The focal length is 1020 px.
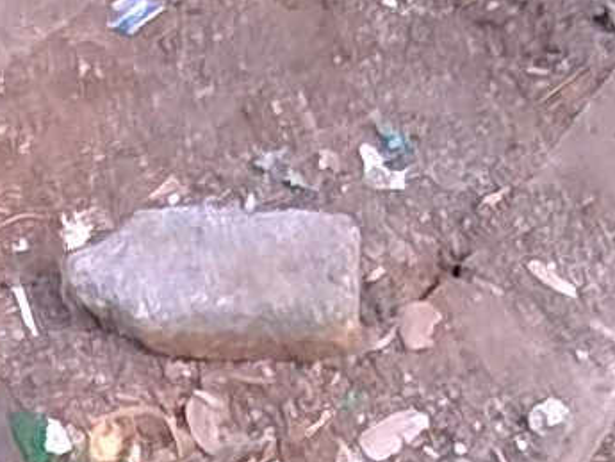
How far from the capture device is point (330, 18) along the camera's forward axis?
1047 millimetres

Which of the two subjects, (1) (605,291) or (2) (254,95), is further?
(2) (254,95)

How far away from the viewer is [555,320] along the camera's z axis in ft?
2.492

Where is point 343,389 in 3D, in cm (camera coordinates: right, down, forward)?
(2.5, 11.1, 71.4)

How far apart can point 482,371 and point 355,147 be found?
25.5 centimetres

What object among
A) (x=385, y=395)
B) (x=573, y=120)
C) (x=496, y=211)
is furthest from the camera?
(x=573, y=120)

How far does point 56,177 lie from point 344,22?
34.2 centimetres

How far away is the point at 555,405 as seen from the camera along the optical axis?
2.292 ft

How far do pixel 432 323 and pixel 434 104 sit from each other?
0.267 m

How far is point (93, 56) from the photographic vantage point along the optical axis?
1009mm

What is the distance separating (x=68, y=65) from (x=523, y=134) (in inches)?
17.33

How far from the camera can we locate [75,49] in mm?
1016

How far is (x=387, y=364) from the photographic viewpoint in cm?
73.1

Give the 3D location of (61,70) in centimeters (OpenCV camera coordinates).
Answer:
(-24.3, -15.8, 99.7)

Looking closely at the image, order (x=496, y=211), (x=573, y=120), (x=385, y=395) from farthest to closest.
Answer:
1. (x=573, y=120)
2. (x=496, y=211)
3. (x=385, y=395)

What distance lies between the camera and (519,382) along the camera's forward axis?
28.53 inches

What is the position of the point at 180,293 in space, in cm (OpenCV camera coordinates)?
(-8.6, 4.2, 68.9)

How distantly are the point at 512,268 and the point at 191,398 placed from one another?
0.876 feet

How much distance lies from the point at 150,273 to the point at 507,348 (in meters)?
0.262

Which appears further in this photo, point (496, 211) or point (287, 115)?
point (287, 115)

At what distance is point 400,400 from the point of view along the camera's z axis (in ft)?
2.318

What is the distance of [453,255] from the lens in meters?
0.819
